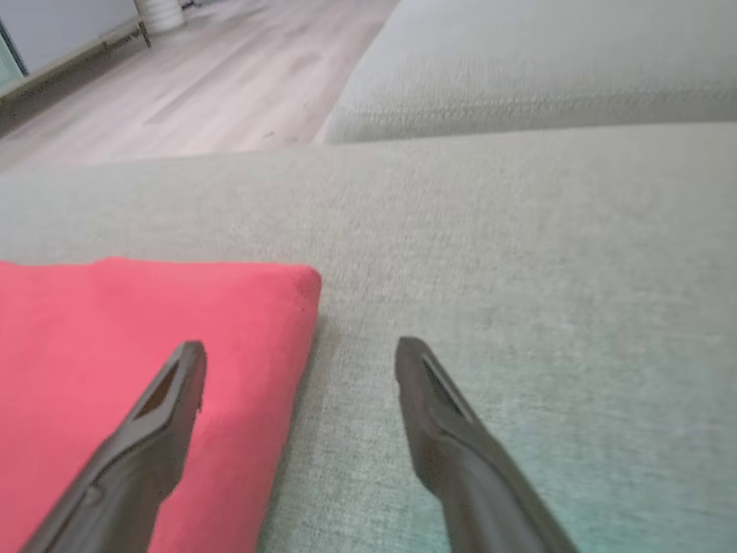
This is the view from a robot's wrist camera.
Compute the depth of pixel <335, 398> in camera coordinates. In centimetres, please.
14.8 centimetres
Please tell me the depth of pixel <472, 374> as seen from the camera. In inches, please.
5.9 inches
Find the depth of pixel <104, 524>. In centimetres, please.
5.9 centimetres
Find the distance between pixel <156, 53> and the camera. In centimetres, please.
246.1 centimetres
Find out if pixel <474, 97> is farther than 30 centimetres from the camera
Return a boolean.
true
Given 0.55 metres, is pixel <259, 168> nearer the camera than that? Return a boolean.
true
